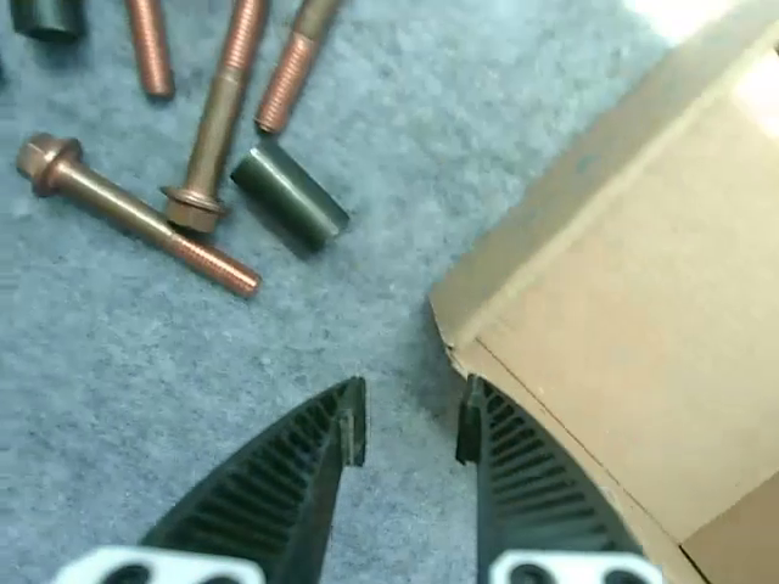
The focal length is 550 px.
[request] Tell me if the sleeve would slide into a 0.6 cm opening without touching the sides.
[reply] No.
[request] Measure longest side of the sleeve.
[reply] close to 3.5 cm
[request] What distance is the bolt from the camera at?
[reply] Roughly 16.6 cm.
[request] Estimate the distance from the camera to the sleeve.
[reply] 16.3 cm, roughly.
